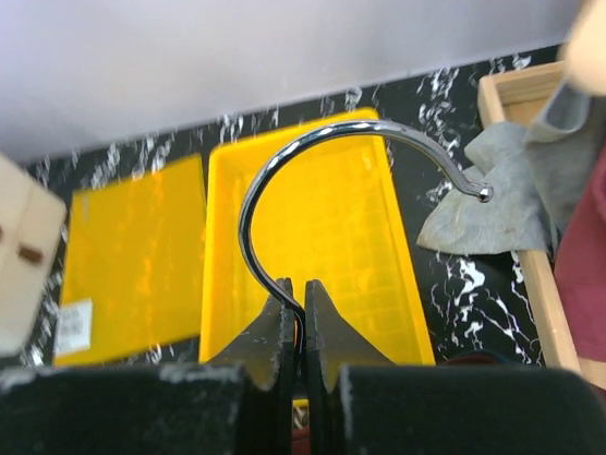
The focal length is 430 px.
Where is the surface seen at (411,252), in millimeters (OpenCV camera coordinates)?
(135, 31, 530)

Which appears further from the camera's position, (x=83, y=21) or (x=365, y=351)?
(x=83, y=21)

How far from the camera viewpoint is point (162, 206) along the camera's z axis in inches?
27.05

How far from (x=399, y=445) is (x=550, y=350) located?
45.3 centimetres

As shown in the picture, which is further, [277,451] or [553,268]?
[553,268]

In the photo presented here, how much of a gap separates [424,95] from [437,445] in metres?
0.686

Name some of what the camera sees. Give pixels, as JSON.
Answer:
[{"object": "chrome hanger hook", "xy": [335, 131]}]

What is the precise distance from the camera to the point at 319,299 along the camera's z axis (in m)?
0.122

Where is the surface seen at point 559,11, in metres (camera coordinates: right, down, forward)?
(0.364, -0.306, 0.601)

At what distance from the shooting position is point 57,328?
0.623 m

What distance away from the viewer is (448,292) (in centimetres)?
49.1

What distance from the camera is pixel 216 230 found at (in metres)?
0.562

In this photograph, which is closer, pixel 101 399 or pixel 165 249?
pixel 101 399

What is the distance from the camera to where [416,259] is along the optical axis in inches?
20.63

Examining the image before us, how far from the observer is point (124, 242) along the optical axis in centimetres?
66.6

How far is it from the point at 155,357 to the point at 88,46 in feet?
1.520

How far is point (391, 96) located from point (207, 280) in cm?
40.3

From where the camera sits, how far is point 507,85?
1.851 ft
